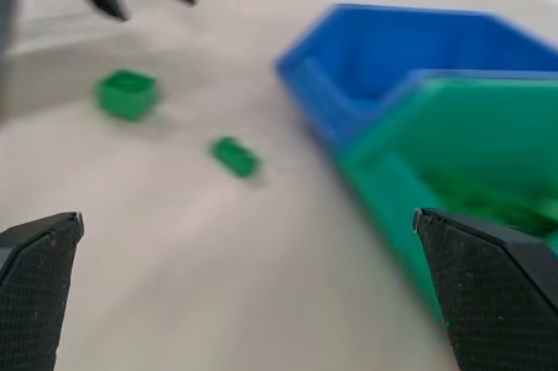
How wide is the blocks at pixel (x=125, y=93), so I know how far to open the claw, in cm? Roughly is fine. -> I'd say 4 cm.
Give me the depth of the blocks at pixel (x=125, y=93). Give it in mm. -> About 325 mm from the camera.
